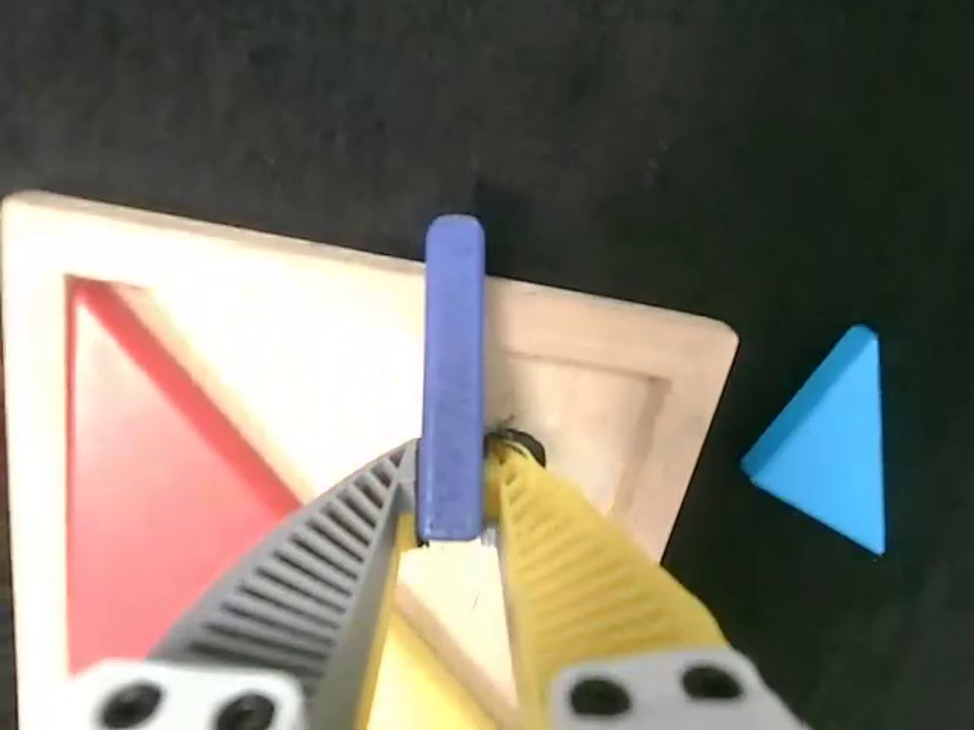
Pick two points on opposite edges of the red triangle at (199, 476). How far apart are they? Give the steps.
True size ≈ 3.5 cm
Edge pixels: (67, 476), (279, 476)
Size in the image = 279 - 67 = 212 px
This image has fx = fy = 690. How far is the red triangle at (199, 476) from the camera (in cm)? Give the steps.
Distance from the camera = focal length × true size / size in the image = 690 × 3.5 / 212 = 11.4 cm
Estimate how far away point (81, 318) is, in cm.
10.9
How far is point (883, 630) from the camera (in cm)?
14.1
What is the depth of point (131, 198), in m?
0.10
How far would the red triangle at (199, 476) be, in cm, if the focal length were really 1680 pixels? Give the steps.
Distance from the camera = focal length × true size / size in the image = 1680 × 3.5 / 212 = 27.7 cm
